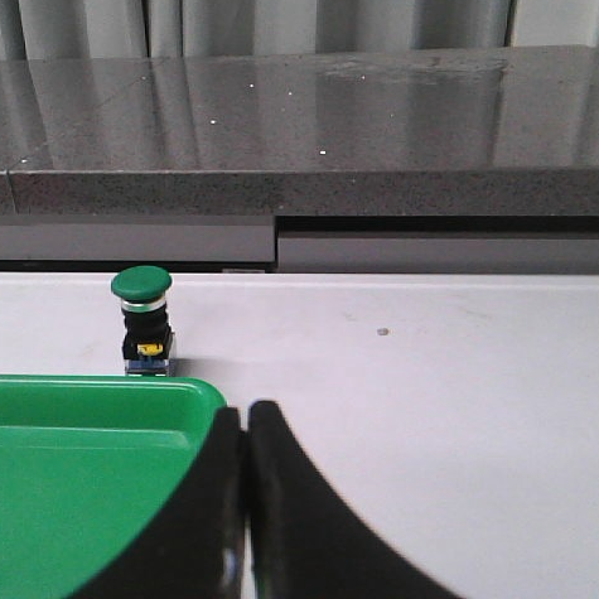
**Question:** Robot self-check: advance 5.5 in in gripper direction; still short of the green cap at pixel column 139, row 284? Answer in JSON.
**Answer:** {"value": true}

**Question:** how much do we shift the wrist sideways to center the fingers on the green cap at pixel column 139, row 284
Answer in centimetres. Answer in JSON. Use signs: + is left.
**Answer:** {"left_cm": 6.9}

